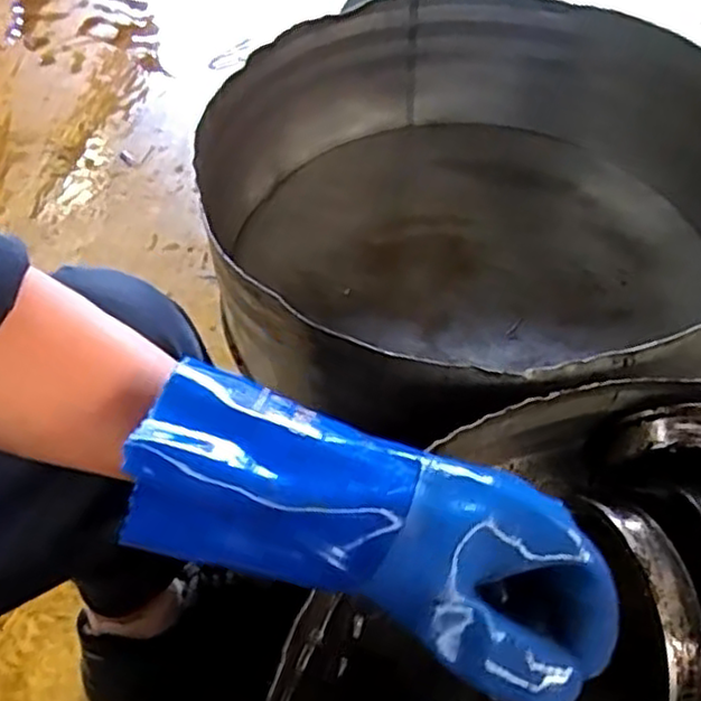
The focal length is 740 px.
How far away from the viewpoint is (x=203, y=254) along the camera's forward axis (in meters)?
1.186

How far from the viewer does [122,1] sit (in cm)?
165.9

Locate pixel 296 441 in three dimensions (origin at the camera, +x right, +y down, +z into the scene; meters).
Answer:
(-0.024, 0.042, 0.342)

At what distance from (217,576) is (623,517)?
0.433m

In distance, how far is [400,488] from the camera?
1.114 ft

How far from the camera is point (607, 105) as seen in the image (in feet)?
3.096

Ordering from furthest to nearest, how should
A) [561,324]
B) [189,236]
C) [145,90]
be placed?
[145,90], [189,236], [561,324]

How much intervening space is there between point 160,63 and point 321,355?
1.178 metres

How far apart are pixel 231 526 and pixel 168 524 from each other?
0.030 meters

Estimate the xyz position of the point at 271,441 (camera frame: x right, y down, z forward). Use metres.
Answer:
(-0.035, 0.041, 0.338)

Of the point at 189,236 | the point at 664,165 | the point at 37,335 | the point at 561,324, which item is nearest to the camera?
the point at 37,335

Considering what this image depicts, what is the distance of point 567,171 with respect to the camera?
99.0 cm

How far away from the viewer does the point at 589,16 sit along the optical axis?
0.883 m

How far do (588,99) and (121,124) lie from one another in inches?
33.30

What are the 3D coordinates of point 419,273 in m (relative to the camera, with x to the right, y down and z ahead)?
(0.084, -0.091, 0.882)

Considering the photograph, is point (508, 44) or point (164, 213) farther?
point (164, 213)

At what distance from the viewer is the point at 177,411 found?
334 mm

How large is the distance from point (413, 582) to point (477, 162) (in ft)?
2.611

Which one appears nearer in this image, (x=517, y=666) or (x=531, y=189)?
(x=517, y=666)

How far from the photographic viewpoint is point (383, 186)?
3.309ft

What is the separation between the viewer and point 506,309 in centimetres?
84.3

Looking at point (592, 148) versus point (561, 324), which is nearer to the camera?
point (561, 324)

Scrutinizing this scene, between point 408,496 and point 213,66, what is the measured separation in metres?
1.312
